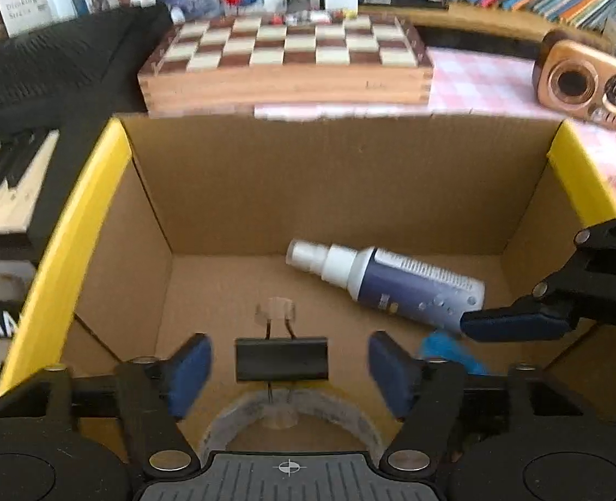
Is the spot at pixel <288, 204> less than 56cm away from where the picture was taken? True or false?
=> true
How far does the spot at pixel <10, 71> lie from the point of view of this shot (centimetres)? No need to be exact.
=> 38
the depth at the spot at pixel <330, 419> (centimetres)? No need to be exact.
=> 20
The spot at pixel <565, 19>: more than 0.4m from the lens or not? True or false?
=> true
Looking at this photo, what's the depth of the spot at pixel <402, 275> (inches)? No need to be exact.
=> 9
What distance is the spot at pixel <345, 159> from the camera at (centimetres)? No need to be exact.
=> 20
